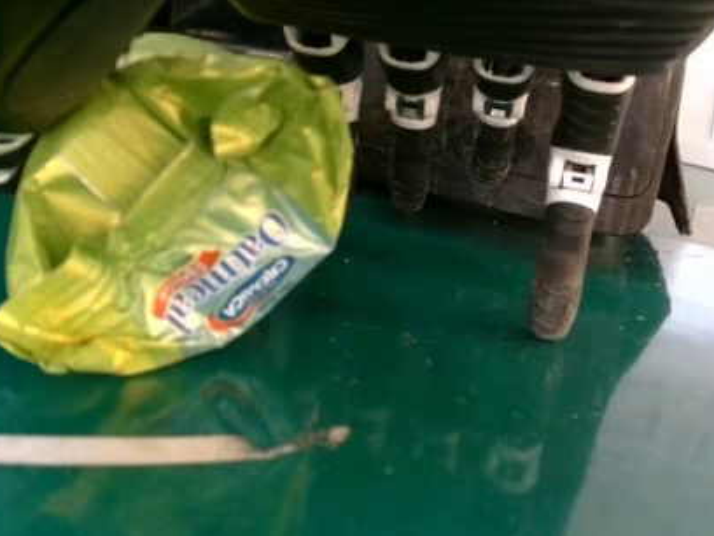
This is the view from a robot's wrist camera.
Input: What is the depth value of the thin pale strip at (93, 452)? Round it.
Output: 3 inches
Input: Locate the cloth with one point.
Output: No cloth in view
